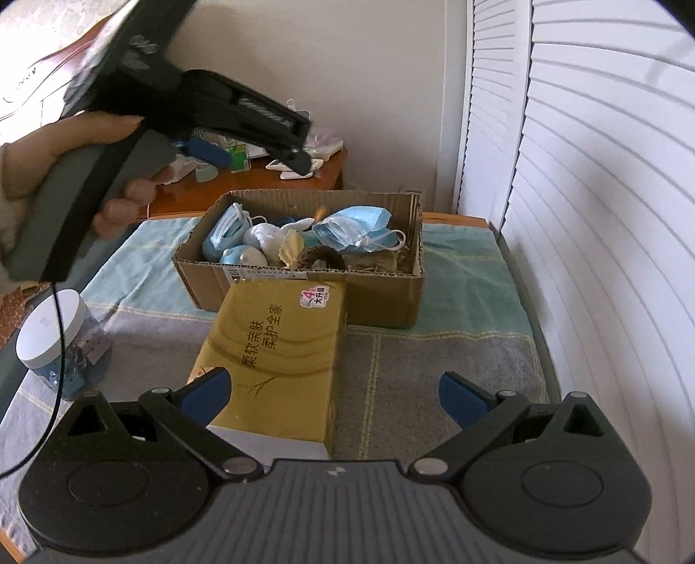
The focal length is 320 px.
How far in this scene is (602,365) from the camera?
6.82 inches

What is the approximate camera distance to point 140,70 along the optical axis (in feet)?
0.345

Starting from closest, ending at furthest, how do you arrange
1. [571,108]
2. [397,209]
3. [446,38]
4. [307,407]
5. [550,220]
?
[307,407], [571,108], [550,220], [397,209], [446,38]

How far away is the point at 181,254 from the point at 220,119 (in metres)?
0.166

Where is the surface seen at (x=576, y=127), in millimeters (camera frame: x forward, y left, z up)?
(196, -211, 151)

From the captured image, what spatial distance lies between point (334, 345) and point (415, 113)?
0.822 metres

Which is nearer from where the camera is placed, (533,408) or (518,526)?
(518,526)

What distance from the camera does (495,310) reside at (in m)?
0.289

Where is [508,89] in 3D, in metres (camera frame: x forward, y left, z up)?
(0.404, -0.289, 0.353)

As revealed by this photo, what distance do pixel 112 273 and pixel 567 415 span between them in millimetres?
510

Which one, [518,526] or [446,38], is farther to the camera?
[446,38]

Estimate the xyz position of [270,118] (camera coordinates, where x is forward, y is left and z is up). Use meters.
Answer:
(0.163, 0.037, 0.104)

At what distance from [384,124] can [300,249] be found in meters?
0.721

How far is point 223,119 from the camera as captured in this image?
151 millimetres

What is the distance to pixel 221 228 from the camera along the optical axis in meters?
0.304

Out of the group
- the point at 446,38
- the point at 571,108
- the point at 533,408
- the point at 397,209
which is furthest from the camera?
the point at 446,38

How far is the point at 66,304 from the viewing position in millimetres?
242

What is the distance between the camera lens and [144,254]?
16.33 inches

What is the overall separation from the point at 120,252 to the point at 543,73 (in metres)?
0.619

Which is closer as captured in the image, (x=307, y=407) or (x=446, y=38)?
(x=307, y=407)

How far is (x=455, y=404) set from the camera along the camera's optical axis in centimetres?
11.2

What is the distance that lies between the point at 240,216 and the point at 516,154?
34.4 cm

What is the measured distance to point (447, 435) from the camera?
0.203 m
